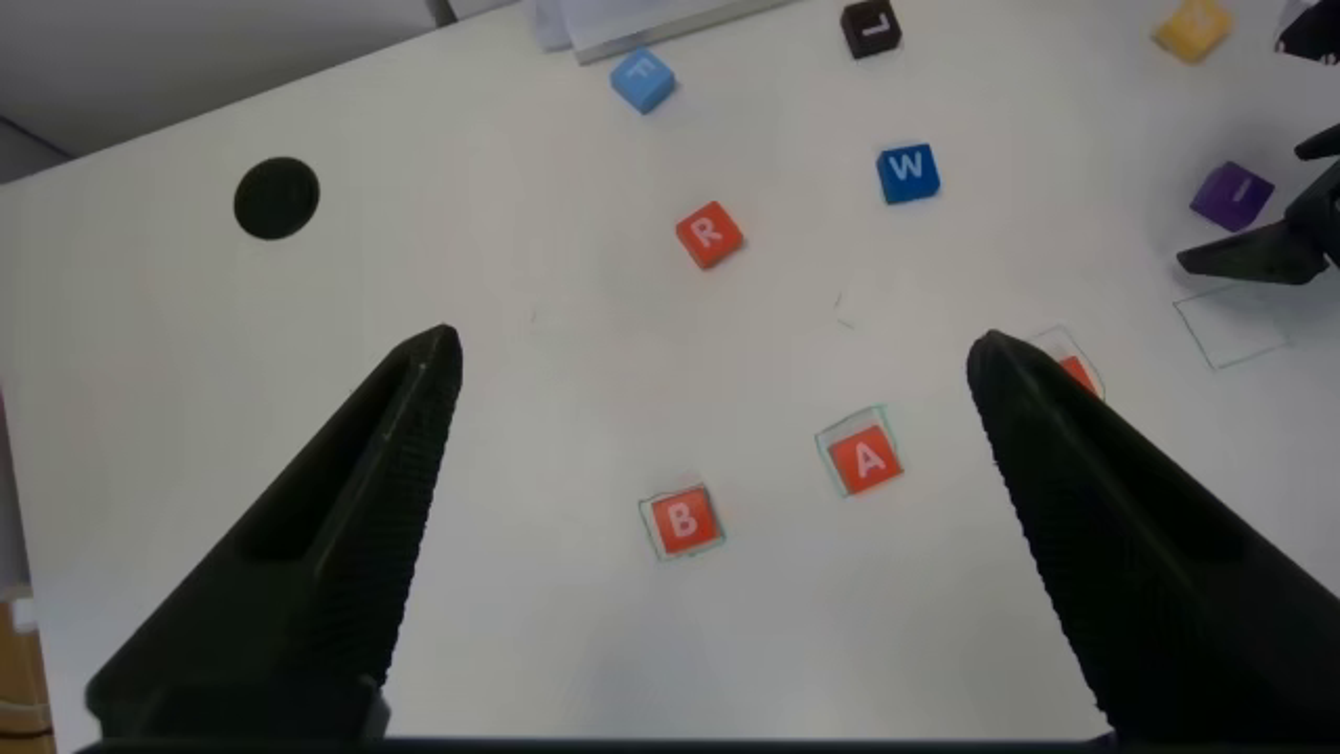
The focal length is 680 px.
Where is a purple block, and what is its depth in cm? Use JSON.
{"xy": [1236, 191], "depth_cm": 39.5}
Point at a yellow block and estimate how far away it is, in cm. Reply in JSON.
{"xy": [1202, 32], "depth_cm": 41.6}
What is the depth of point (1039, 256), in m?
0.409
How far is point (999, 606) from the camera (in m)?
0.370
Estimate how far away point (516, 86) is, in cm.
45.1
